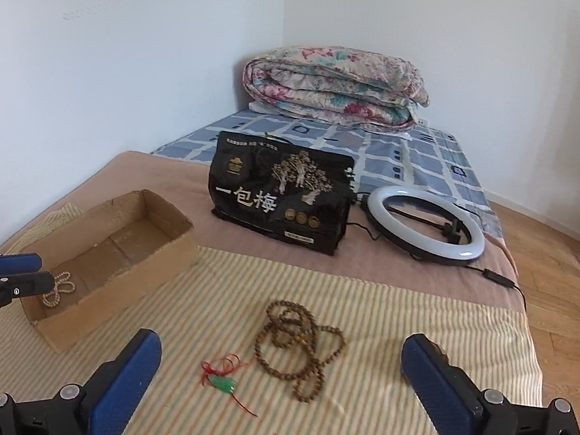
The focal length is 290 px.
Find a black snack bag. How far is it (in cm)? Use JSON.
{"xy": [288, 193], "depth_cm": 44.1}
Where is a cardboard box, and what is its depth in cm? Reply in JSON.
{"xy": [135, 241], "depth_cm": 43.5}
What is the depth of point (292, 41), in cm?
132.5
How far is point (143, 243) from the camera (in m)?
0.432
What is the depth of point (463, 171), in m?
0.866
